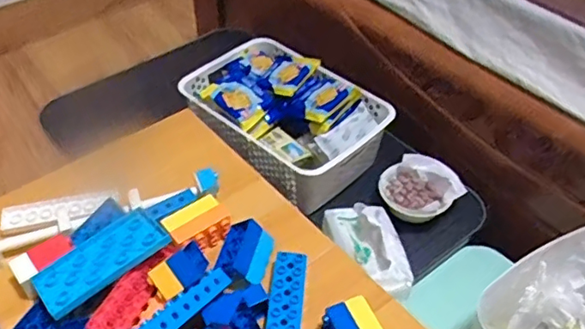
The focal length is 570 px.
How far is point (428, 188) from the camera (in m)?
0.848
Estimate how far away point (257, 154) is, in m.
0.873
